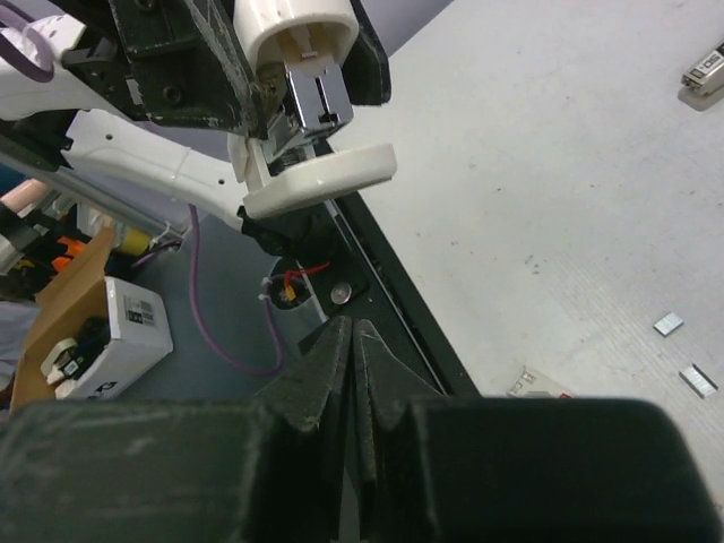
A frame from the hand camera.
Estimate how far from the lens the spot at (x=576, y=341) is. 40.9 centimeters
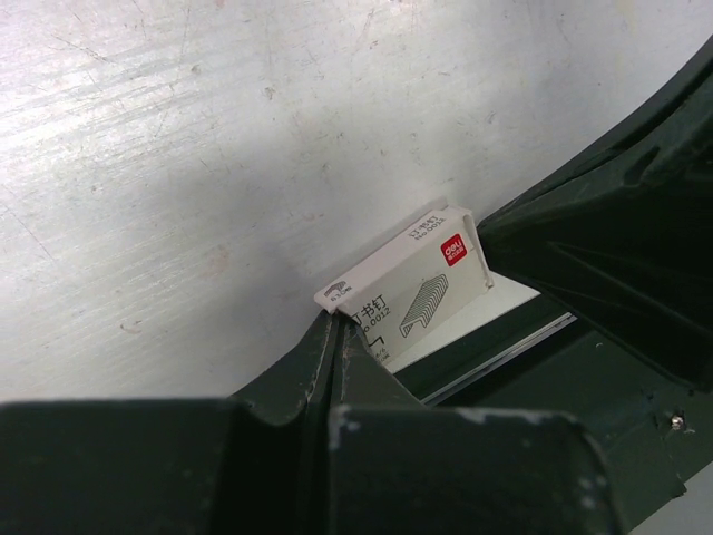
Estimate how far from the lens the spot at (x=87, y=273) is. 12.3 centimeters
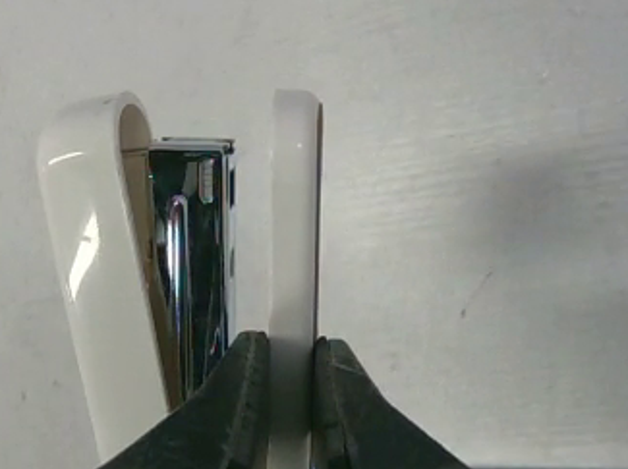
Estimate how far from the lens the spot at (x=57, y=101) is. 36.8 centimeters
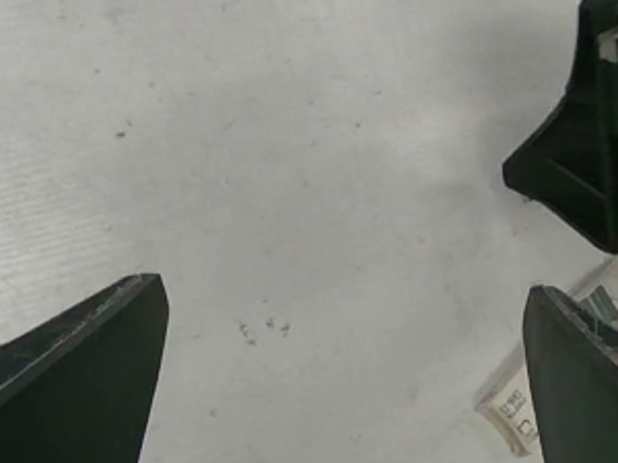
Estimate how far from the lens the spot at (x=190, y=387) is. 33.9 centimeters
